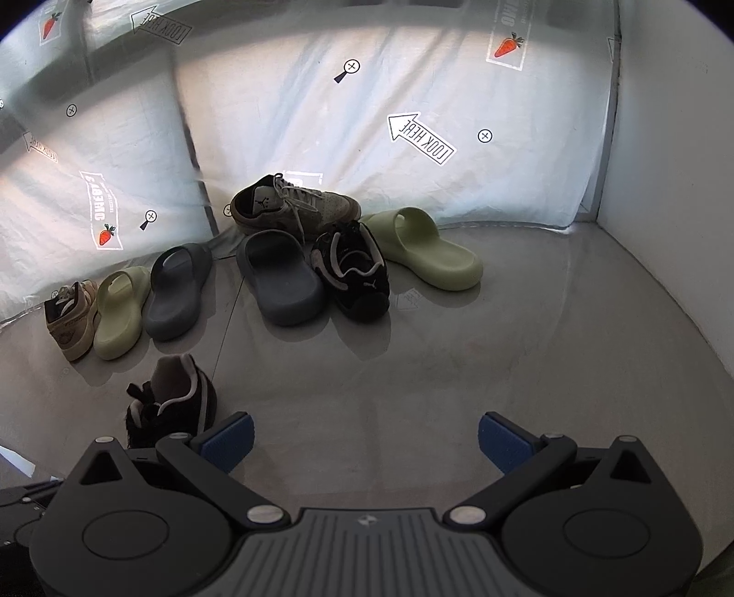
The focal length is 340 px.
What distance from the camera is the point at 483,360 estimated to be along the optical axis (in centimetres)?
39.8

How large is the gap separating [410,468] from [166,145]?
2.155 ft

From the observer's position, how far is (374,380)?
1.278 feet

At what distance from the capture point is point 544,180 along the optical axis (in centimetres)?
58.6

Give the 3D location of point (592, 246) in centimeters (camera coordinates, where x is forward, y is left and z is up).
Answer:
(59.1, -46.9, 18.2)

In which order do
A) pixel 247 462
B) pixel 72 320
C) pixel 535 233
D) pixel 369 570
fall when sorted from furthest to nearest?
pixel 535 233, pixel 72 320, pixel 247 462, pixel 369 570

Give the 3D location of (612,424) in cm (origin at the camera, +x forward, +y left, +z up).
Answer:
(31.0, -28.0, -10.3)

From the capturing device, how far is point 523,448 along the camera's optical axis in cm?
9.5

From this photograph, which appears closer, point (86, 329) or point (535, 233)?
point (86, 329)

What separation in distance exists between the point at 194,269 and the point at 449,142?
1.677 feet

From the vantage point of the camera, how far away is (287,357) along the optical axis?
42.5 centimetres

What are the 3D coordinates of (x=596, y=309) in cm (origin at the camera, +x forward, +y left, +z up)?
(45.1, -35.7, 3.8)

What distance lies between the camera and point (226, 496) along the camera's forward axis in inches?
2.45

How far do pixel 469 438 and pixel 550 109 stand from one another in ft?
2.00

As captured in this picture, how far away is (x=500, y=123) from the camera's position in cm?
52.0

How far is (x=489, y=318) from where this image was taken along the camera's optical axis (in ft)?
1.49

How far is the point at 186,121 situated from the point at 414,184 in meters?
0.45

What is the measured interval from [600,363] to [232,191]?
68.0cm

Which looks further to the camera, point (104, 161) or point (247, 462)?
point (104, 161)

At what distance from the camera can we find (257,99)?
0.47 meters

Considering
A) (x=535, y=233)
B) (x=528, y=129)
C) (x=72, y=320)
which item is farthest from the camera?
(x=535, y=233)

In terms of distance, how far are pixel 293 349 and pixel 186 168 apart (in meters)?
0.42

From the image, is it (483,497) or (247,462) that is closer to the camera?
(483,497)
